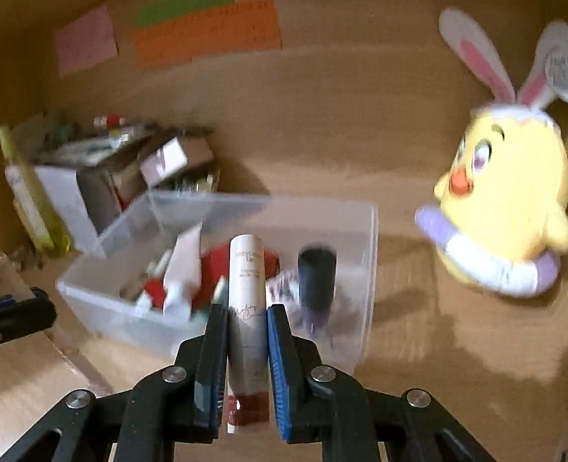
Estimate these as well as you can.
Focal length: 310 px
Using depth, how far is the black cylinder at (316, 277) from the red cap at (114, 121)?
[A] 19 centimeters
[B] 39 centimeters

[B]

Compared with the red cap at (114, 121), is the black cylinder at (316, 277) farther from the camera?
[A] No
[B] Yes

[A]

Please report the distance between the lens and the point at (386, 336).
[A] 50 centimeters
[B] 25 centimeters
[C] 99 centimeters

[B]

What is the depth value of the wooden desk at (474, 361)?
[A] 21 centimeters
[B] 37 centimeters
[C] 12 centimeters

[A]

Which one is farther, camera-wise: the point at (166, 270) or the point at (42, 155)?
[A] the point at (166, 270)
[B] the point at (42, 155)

[B]

